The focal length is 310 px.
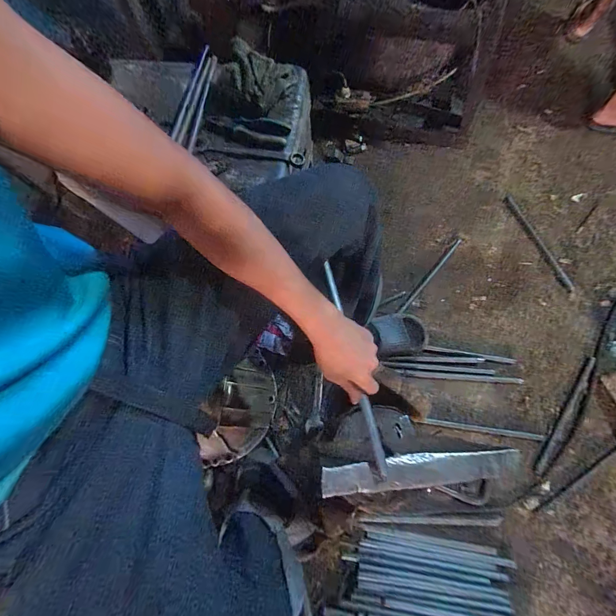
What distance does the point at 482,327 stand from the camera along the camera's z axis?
859mm

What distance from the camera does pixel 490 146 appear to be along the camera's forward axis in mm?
986

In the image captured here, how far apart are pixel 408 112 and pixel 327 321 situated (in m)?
0.942

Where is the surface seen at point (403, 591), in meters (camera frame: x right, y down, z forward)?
(0.210, 0.619, 0.673)

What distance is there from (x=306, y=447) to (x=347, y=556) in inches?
9.78

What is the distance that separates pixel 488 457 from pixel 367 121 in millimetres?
1035

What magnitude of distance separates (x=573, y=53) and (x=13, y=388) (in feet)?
5.390

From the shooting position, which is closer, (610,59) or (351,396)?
(351,396)

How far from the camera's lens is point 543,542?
724 mm

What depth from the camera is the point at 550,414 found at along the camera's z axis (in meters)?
0.792

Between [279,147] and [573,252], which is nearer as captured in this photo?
[279,147]

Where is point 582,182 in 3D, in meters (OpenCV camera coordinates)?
(0.866, -0.395, 0.973)

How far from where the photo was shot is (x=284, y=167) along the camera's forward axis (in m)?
0.583

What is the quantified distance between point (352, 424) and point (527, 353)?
54.8cm

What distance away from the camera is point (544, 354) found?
0.831 m

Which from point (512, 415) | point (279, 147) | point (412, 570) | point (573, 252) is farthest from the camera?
point (573, 252)

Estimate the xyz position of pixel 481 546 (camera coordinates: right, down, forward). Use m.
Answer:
(0.402, 0.555, 0.715)

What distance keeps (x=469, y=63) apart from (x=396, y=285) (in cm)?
70.6

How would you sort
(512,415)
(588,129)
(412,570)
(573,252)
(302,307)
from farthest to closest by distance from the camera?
(588,129)
(573,252)
(512,415)
(412,570)
(302,307)

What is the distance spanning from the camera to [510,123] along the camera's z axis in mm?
1006

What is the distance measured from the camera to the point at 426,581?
2.237ft

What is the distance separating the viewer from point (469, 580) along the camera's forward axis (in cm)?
69.0

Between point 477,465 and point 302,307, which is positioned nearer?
point 302,307
